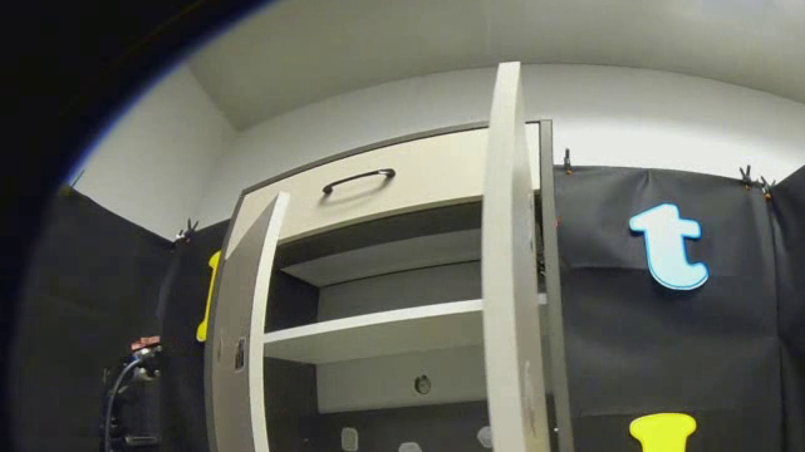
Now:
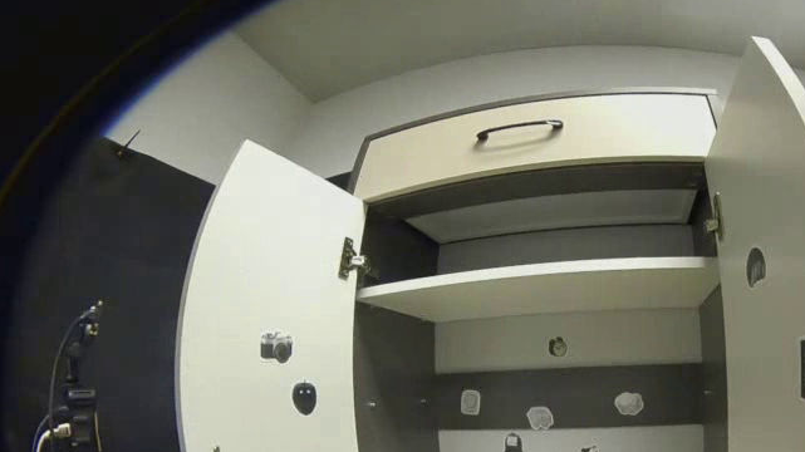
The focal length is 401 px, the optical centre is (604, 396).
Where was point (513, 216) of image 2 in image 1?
[372, 261]
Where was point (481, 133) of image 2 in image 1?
[327, 187]
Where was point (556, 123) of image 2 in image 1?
[389, 172]
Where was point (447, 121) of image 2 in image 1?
[307, 176]
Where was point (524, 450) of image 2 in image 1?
out of view
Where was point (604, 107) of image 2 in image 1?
[437, 151]
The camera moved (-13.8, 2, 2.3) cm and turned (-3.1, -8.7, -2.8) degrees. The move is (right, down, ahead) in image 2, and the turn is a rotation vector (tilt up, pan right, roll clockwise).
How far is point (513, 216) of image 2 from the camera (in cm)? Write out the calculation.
Same point in image 1: (372, 261)
Lens distortion: too large to triangulate
Depth ≈ 56.2 cm
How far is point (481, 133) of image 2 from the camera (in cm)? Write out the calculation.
Same point in image 1: (327, 187)
Lens distortion: too large to triangulate
Depth ≈ 37.9 cm
